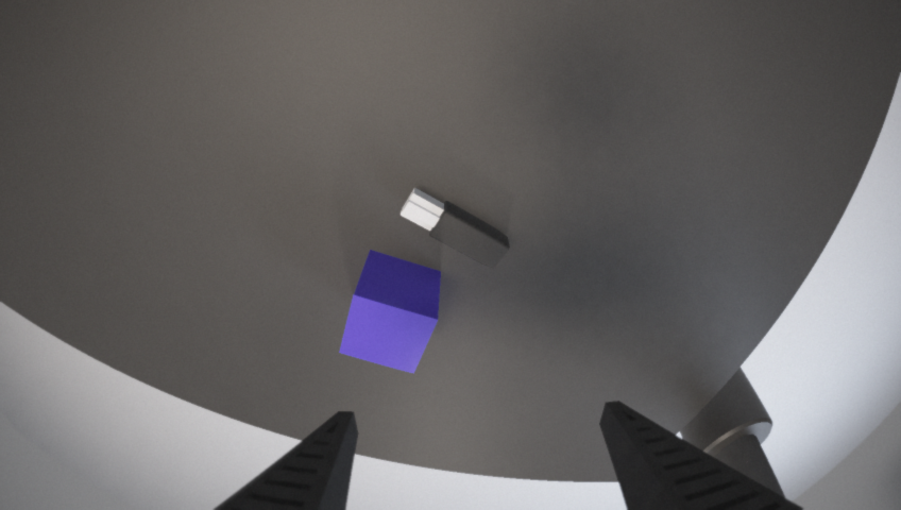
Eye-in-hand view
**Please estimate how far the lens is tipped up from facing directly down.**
31 degrees

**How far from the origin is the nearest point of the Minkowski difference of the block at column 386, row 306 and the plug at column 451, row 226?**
2.0 cm

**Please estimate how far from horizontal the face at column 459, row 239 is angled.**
0 degrees

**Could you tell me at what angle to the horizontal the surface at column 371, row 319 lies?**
0 degrees

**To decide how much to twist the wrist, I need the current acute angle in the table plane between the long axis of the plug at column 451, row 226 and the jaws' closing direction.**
32 degrees

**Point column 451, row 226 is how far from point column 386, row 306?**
4.3 cm

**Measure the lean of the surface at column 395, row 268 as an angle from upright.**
0 degrees

